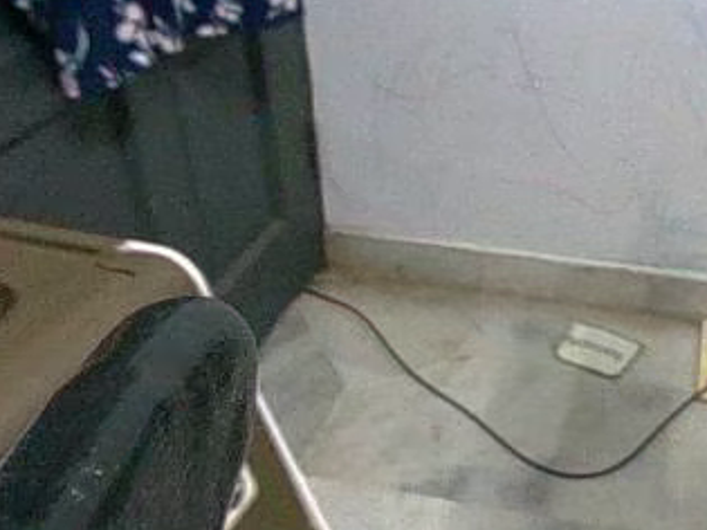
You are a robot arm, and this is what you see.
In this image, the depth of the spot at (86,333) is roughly 271 millimeters.
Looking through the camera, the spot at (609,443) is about 1145 millimeters away.
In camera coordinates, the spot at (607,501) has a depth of 1062 millimeters.
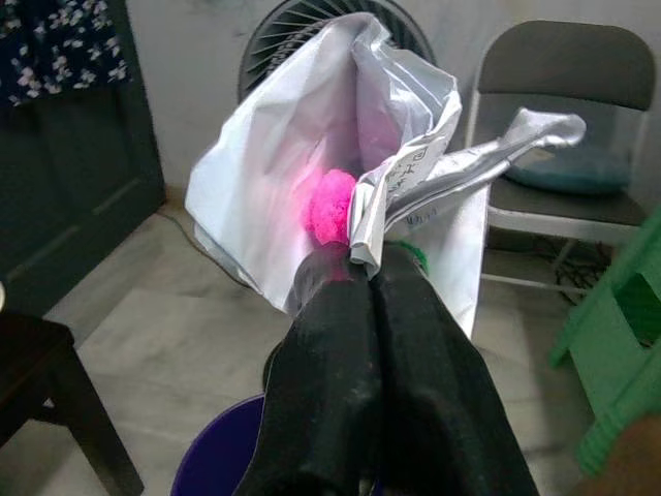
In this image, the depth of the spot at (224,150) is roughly 107 millimeters.
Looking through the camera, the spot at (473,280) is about 124 millimeters away.
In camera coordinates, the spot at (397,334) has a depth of 63 millimeters.
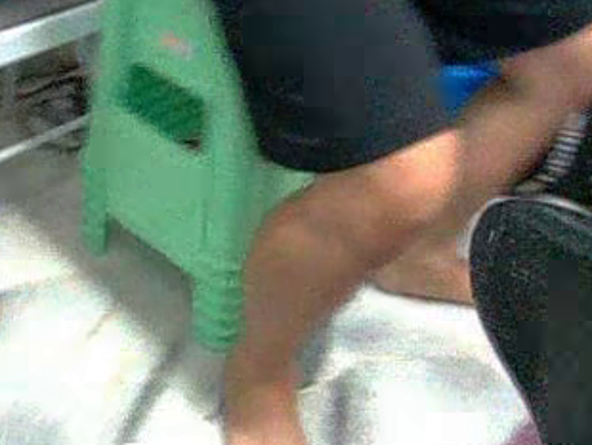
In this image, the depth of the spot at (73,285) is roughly 1089 millimeters.
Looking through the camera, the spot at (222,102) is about 848 millimeters away.
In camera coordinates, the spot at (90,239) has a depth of 1140 millimeters.
